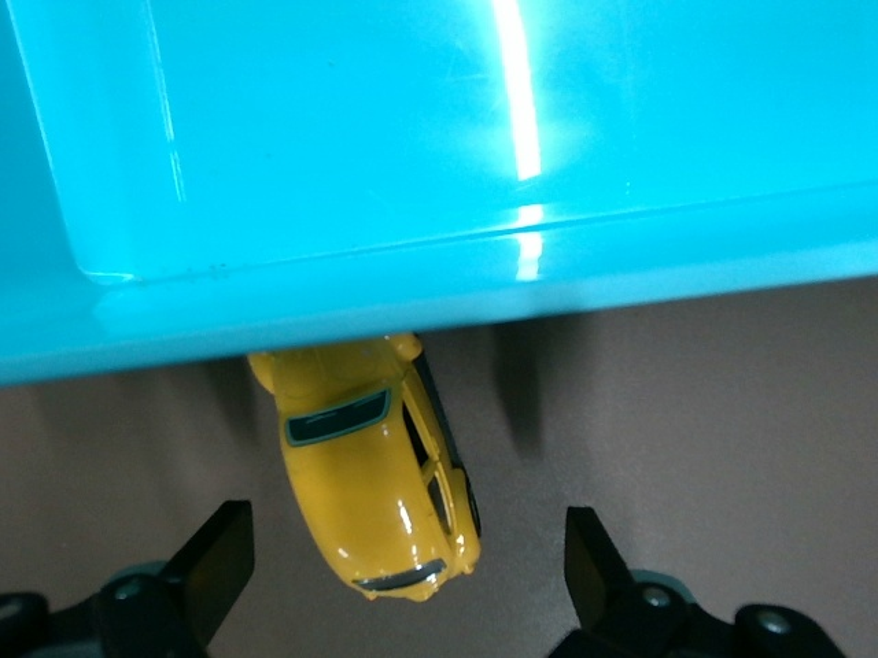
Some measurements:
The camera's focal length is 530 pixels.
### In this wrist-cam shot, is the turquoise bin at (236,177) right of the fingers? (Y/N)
N

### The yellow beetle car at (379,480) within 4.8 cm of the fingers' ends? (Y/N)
Y

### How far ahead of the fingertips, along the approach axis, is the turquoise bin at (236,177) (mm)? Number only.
5

